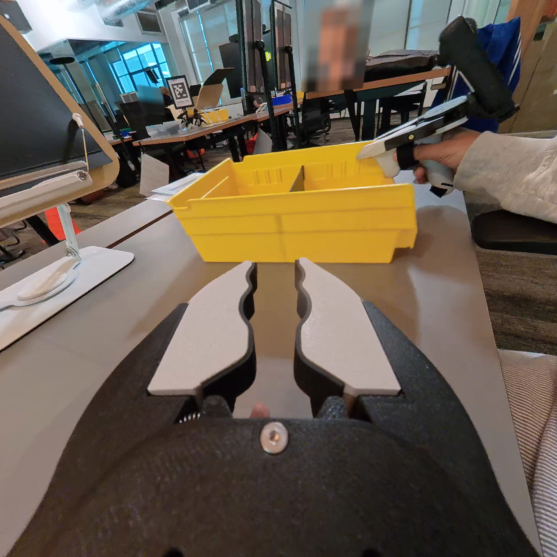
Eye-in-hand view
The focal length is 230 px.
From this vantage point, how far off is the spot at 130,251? Its depth is about 434 millimetres.
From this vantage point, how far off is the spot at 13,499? Its depth is about 159 millimetres.
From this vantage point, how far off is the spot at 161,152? Its depth is about 2344 millimetres.
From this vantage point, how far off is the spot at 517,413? Its depth is about 214 millimetres.
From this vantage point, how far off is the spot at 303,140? Its depth is about 3470 millimetres.
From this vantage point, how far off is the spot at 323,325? Its depth is about 83 millimetres.
